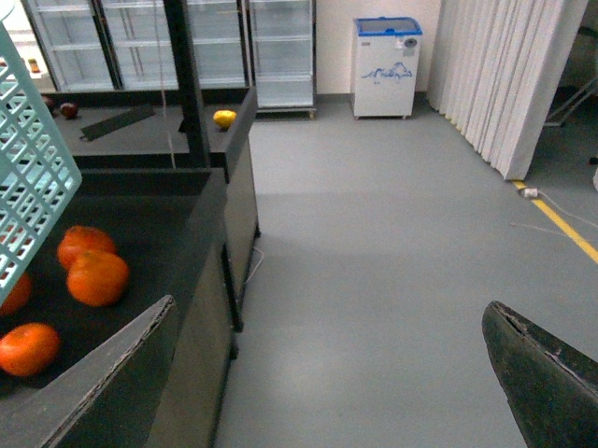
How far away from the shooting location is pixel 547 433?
0.256ft

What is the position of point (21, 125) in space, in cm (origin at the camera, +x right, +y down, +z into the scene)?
(-29.9, -11.1, 39.7)

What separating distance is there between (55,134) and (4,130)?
6.2cm

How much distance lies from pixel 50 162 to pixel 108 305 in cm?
25.0

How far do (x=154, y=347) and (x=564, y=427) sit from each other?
0.287 ft

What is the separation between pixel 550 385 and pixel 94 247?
2.005 feet

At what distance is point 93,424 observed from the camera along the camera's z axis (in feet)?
0.215

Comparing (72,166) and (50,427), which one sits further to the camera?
(72,166)

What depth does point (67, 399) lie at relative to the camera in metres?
0.064

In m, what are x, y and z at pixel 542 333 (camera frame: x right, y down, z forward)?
(0.055, 0.024, 0.083)

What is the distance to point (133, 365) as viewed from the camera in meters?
0.076

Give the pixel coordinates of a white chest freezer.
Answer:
(385, 70)

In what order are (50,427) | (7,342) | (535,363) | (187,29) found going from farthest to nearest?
(187,29) > (7,342) > (535,363) > (50,427)

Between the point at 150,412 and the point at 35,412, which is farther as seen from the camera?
the point at 150,412

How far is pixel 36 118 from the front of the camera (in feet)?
1.364

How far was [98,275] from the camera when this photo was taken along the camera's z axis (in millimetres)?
538

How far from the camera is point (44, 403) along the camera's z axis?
0.063 metres

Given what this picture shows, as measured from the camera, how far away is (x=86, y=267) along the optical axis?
1.708 ft
